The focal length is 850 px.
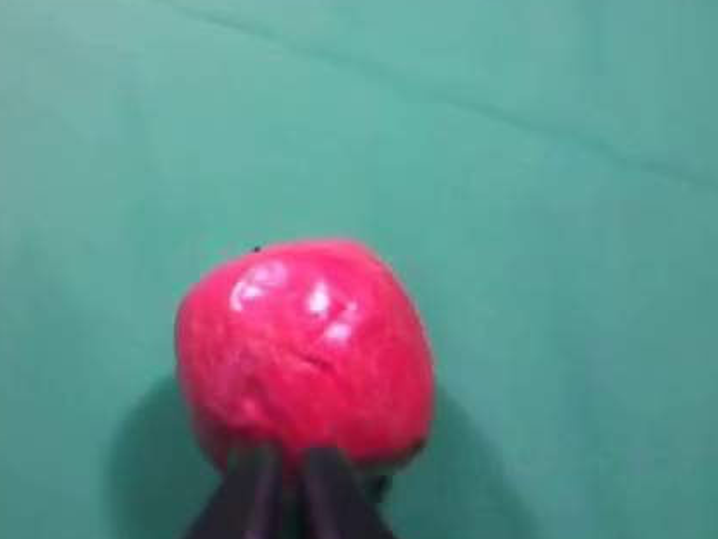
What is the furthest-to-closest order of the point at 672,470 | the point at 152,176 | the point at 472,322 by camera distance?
the point at 152,176 → the point at 472,322 → the point at 672,470

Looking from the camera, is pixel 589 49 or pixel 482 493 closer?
pixel 482 493

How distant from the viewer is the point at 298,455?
21.8cm

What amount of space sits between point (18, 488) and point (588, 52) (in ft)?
0.863

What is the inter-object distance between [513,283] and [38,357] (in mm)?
173

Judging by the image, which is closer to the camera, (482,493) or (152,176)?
(482,493)

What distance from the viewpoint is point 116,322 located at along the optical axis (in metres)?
0.306

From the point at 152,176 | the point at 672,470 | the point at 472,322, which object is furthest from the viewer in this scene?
the point at 152,176

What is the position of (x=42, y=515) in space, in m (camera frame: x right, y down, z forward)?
(-0.107, 0.084, 0.281)

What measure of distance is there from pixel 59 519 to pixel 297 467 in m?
0.110

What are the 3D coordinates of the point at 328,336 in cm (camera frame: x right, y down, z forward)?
(-0.8, 1.7, 22.0)

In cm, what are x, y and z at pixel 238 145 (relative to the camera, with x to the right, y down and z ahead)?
(-4.7, -4.9, 33.1)

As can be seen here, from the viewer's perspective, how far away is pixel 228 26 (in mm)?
353

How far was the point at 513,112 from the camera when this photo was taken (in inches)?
12.89

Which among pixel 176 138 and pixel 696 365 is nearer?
pixel 696 365

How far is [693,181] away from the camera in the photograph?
0.312 m

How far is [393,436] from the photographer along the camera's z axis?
227 millimetres

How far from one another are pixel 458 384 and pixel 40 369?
0.490ft

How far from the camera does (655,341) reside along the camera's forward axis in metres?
0.291

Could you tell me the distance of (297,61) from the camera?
34.4 centimetres

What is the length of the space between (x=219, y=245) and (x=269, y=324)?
10.2 cm

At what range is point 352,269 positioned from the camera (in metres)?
0.233

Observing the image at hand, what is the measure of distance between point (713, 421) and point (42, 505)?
0.724 feet
